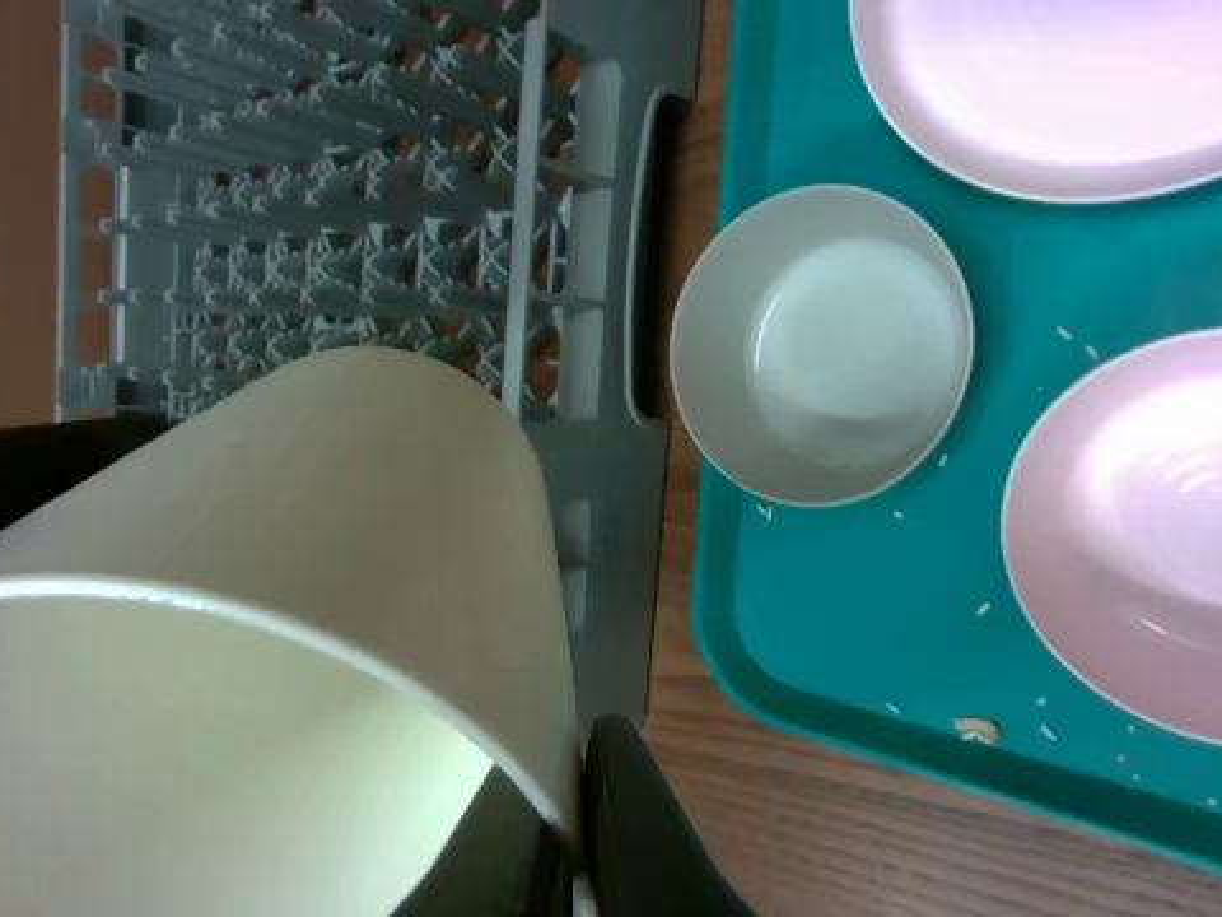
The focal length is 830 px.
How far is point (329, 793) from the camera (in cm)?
12.1
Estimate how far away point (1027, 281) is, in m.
0.301
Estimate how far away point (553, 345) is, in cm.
36.5
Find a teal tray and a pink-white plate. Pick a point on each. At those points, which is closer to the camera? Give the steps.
Teal tray: pixel (854, 650), depth ≈ 34.7 cm
Pink-white plate: pixel (1200, 533), depth ≈ 27.0 cm
Comparison: 27.0 < 34.7
Answer: pink-white plate
